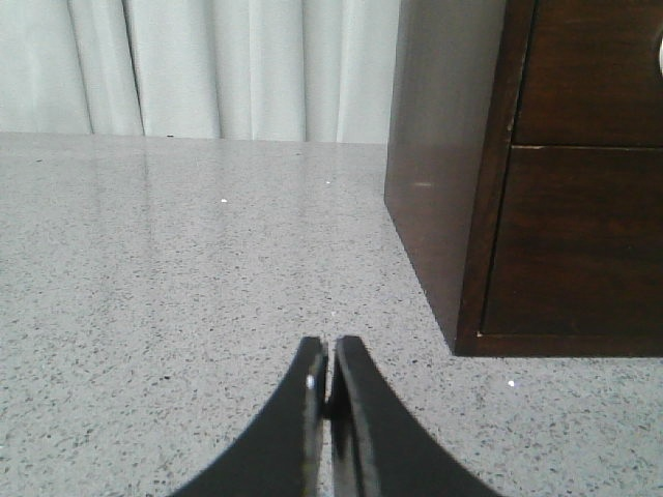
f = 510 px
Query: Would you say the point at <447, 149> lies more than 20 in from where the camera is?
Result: no
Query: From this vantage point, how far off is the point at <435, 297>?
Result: 0.312 m
